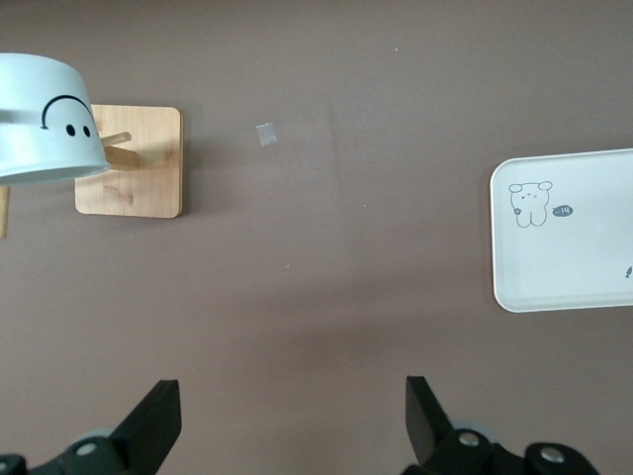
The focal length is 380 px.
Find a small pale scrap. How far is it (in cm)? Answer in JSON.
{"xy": [267, 131], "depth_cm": 55.4}
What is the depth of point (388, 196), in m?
0.55
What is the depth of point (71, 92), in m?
0.31
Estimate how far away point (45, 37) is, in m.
0.56
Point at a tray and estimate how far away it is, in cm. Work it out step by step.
Location: (561, 212)
Edge pixels: (560, 156), (566, 308)
Apparent size = √((566 - 560)² + (308 - 156)²) = 152 px
Actual size ≈ 21.8 cm
Distance = focal length · actual size / apparent size = 380 · 21.8 / 152 = 54.5 cm
